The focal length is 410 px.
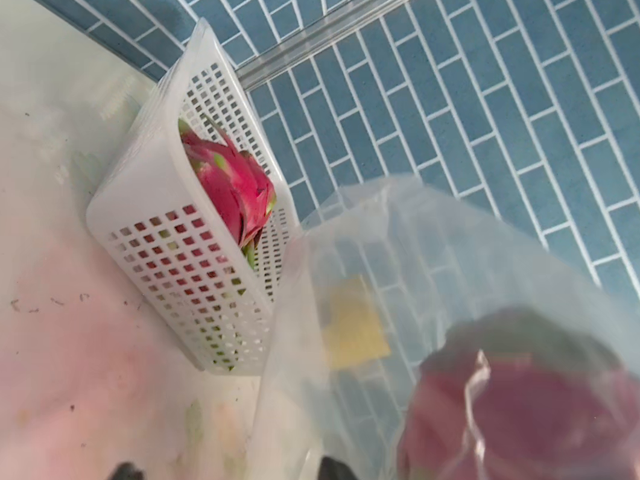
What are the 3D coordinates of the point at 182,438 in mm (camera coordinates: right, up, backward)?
(-108, -145, -300)

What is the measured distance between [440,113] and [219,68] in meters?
0.371

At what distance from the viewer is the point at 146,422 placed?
264 millimetres

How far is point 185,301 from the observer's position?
29.6cm

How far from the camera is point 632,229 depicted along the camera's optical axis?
68.3 centimetres

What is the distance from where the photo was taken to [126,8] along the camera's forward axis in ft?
1.359

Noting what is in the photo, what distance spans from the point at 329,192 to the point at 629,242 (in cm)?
42.0

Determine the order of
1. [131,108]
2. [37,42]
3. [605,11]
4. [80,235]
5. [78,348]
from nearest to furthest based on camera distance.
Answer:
[78,348], [80,235], [37,42], [131,108], [605,11]

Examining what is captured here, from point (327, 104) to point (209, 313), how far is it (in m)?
0.497

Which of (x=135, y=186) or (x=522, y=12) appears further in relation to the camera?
(x=522, y=12)

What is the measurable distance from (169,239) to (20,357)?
0.108 m

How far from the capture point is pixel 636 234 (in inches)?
26.85

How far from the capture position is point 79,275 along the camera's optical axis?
246 mm

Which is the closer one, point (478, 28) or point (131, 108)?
point (131, 108)

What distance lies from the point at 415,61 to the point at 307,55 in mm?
172

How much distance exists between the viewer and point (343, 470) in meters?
0.090

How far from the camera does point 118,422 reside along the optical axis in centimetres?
23.7

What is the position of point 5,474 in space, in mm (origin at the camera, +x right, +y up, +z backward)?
(-141, -100, -157)

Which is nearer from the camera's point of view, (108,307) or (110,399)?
(110,399)

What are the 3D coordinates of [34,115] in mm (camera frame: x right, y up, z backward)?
(-205, 84, -253)

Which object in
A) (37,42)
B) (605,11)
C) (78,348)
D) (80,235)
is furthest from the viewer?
(605,11)

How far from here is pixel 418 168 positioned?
702mm

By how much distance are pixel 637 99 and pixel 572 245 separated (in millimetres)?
202
